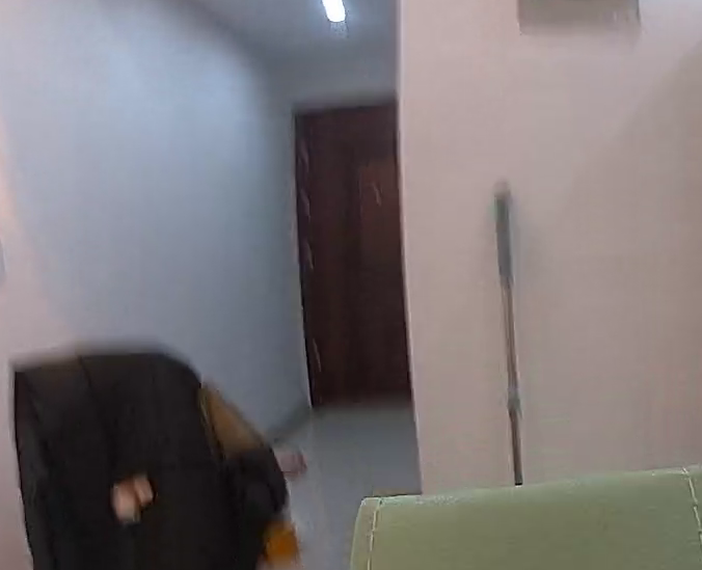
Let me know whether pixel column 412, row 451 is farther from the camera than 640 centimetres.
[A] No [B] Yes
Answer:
A
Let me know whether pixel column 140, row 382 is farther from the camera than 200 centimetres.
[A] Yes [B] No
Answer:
B
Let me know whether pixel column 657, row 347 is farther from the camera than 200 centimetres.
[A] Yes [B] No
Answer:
B
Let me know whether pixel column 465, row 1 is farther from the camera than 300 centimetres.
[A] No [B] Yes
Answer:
A
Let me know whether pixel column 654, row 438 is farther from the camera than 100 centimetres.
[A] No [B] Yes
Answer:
B
